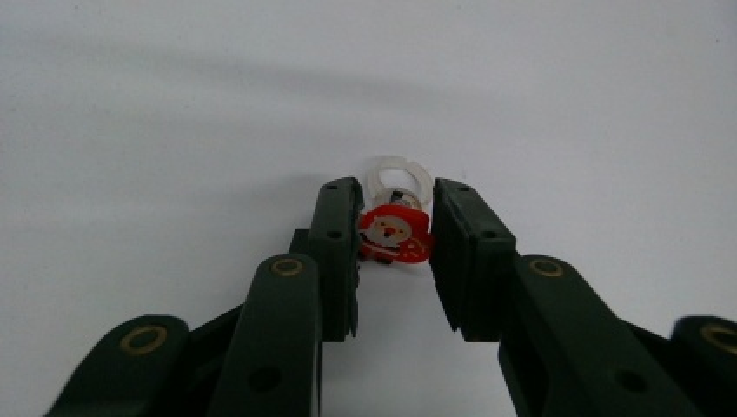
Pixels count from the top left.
Q1. distance camera the surface at (91, 136)
Use cm.
A1. 10.3

Q2. Compute the depth of the surface at (635, 190) in camera coordinates. Use cm.
A2. 15.7

Q3. Which has more distance from the camera: the surface at (539, 278) or the surface at (609, 157)?
A3. surface at (609, 157)

Q4. Between the surface at (402, 318) and the surface at (480, 183), what's closest to the camera?
A4. surface at (402, 318)

Q5. Using depth, how far is the surface at (428, 324) from the surface at (609, 157) (cm)?
A5. 10.8

